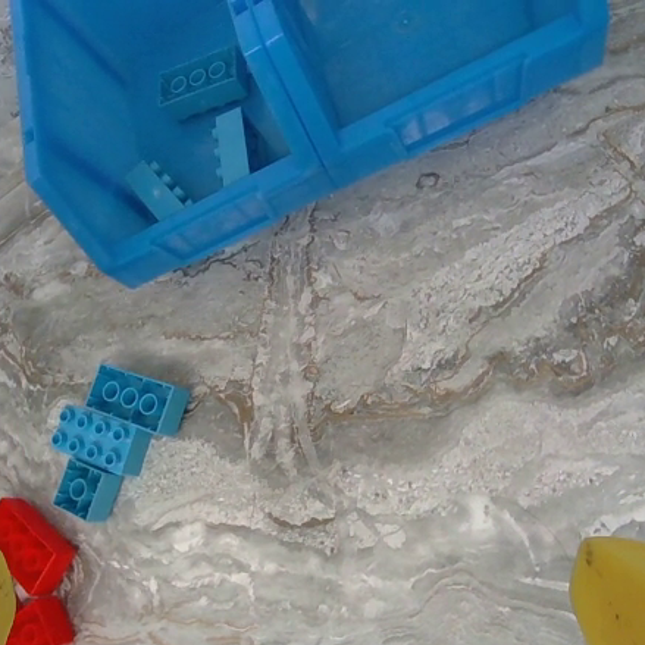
real distance the light blue plastic brick at (102, 441) to the light blue lego at (88, 491): 3.2 cm.
the light blue plastic brick at (102, 441) - width: 3.2 cm.
camera depth of the light blue lego at (88, 491): 36.2 cm.
